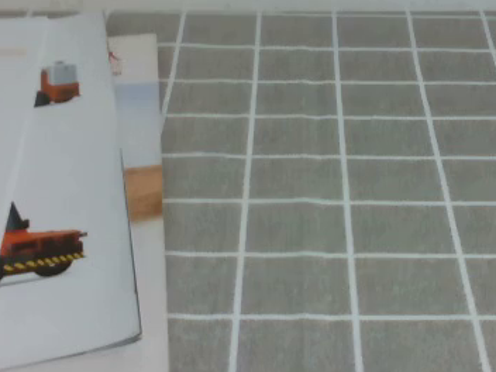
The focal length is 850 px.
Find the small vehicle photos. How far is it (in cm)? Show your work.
Position in the image: (42, 248)
Edge pixels: (2, 245), (70, 262)
Size in the image = √((70 - 2)² + (262 - 245)²) = 70 px
Real size ≈ 3.2 cm
Distance = focal length × real size / size in the image = 850 × 3.2 / 70 = 38.9 cm
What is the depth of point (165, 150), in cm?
44.2
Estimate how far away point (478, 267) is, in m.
0.381
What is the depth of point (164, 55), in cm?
51.8
